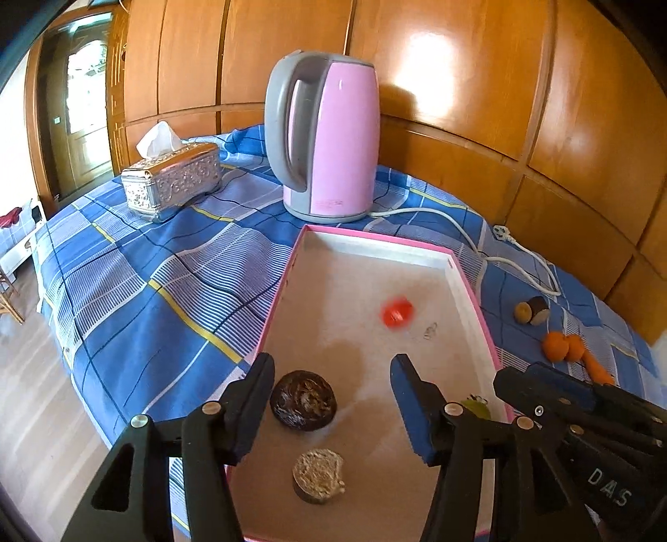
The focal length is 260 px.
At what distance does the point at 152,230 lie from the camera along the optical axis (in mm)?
327

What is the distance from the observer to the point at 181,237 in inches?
11.95

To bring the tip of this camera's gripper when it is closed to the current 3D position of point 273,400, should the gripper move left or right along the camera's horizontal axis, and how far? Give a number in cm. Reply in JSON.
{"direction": "left", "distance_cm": 3.6}

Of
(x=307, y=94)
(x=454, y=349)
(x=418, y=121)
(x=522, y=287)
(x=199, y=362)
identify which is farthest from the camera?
(x=418, y=121)

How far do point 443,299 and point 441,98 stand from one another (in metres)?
0.38

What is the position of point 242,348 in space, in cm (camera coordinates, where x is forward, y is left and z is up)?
(19.0, 6.9, -4.6)

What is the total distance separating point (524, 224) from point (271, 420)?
1.800ft

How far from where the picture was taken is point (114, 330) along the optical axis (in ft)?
0.61

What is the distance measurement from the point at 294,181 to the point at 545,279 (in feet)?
1.48

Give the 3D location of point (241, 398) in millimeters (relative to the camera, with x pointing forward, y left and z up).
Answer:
(81, 31, -38)

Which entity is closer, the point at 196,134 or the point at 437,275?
the point at 437,275

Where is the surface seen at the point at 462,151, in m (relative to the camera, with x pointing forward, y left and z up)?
(0.390, -0.251, 0.264)

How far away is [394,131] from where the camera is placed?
0.43m

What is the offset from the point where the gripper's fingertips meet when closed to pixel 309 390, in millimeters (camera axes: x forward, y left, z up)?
(22, 14, -28)

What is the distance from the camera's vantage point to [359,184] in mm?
335

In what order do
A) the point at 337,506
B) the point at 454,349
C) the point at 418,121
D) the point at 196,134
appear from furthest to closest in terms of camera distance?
the point at 196,134, the point at 418,121, the point at 454,349, the point at 337,506

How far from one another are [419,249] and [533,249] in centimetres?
35.0

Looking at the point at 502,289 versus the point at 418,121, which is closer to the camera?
the point at 502,289

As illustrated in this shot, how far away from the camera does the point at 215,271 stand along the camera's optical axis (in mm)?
263

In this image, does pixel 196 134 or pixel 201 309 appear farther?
pixel 196 134

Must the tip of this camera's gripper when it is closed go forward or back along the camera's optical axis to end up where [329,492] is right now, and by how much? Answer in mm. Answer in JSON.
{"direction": "back", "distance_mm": 27}

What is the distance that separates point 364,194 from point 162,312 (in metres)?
0.30

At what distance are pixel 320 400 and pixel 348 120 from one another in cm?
30.3

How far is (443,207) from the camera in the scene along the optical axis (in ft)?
1.48

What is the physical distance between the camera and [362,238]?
0.970 ft

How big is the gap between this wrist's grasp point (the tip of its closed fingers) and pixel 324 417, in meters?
0.05

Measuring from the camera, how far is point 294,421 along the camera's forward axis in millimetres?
140
